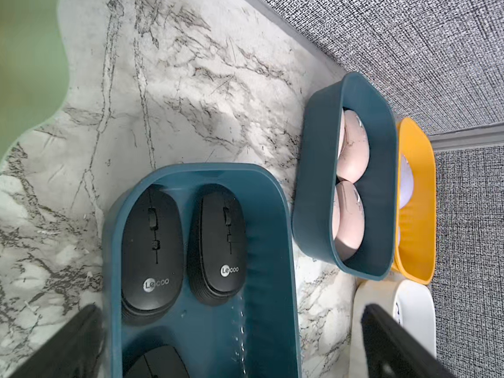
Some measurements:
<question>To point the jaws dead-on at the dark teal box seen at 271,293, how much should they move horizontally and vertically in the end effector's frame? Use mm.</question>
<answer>42 right, 146 down</answer>
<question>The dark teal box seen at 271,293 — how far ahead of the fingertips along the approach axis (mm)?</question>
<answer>126</answer>
